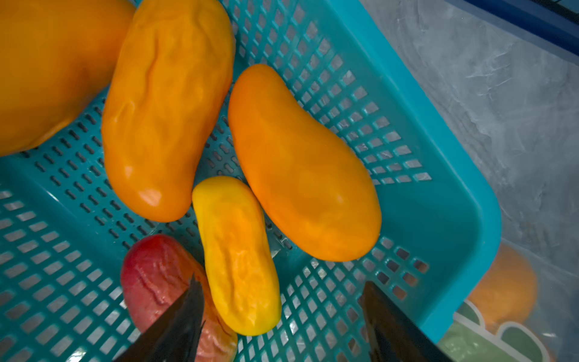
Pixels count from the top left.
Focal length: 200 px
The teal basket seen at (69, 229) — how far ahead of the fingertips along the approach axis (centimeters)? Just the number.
6.3

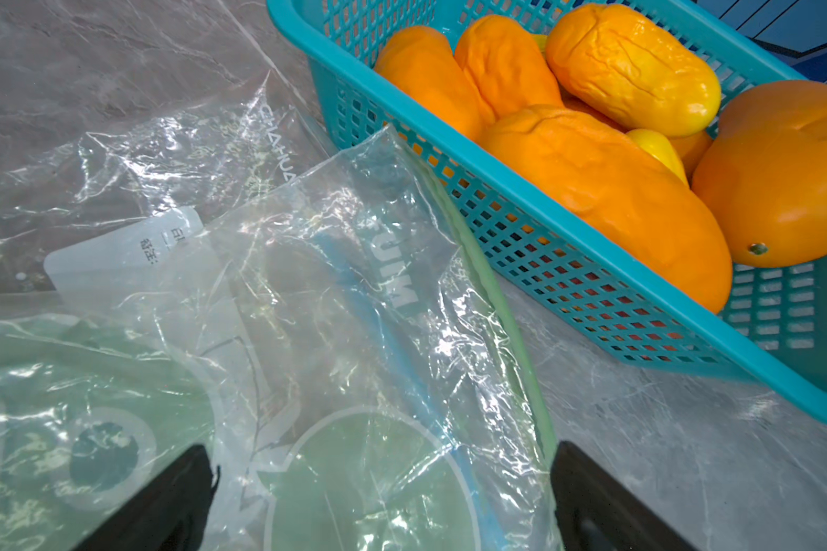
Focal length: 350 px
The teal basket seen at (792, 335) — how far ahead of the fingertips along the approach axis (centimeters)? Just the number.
9.8

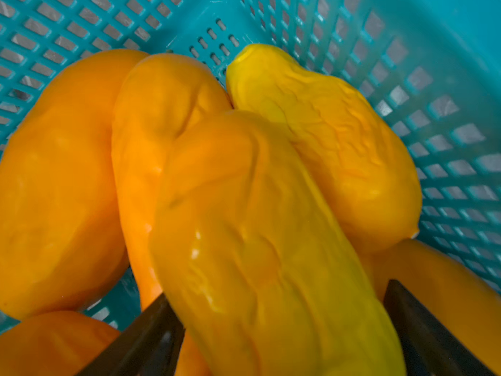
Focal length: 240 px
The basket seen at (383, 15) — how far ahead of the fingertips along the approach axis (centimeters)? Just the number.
1.6

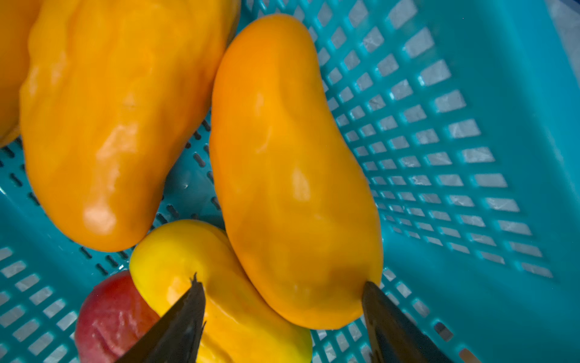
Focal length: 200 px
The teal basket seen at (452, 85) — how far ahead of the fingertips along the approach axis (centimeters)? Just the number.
0.9

